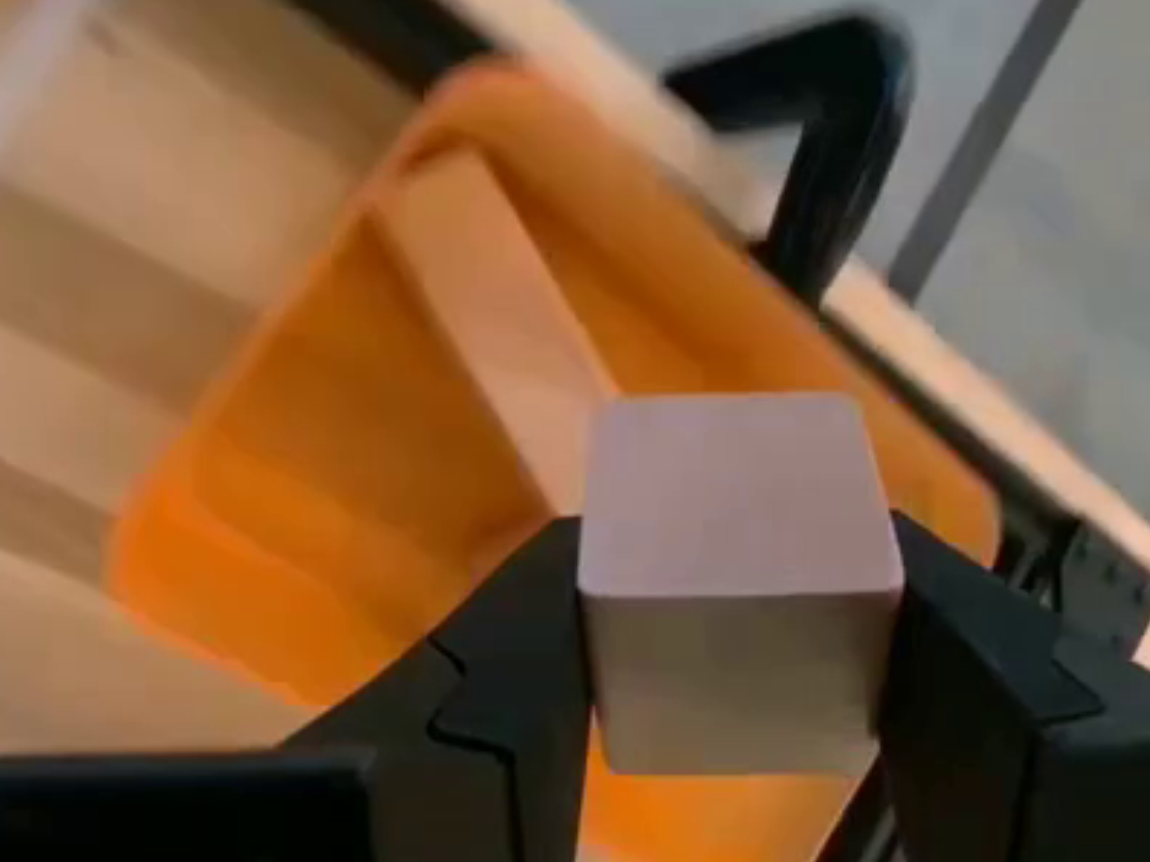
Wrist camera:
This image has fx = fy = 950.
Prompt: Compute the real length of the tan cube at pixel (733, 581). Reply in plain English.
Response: It's 4.2 cm long.

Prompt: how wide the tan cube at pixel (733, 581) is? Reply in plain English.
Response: I'd put it at 2.9 cm.

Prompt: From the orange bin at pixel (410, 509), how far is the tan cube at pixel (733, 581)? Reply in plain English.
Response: It comes to 17.7 cm.

